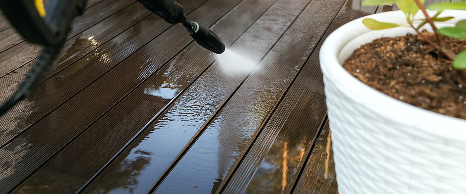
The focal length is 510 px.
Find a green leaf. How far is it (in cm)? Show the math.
Position in the image: (378, 25)
Endpoints: (362, 23), (400, 25)
Size in the image = √((400 − 362)² + (25 − 23)²) = 38 px
Actual size ≈ 6.5 cm
Depth = focal length × actual size ÷ size in the image = 510 × 6.5 ÷ 38 = 87.2 cm
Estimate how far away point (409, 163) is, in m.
0.790
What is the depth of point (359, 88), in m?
0.773
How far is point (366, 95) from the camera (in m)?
0.764
